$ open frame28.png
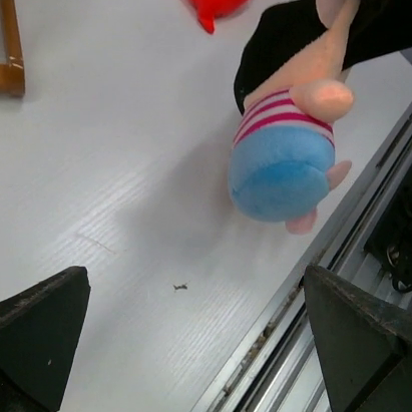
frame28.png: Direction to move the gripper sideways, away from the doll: left.
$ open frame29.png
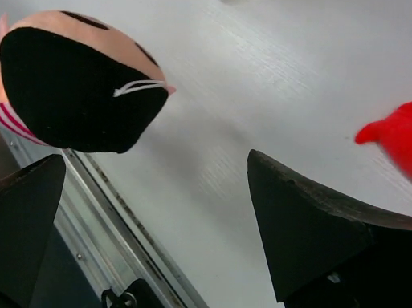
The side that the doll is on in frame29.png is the left.
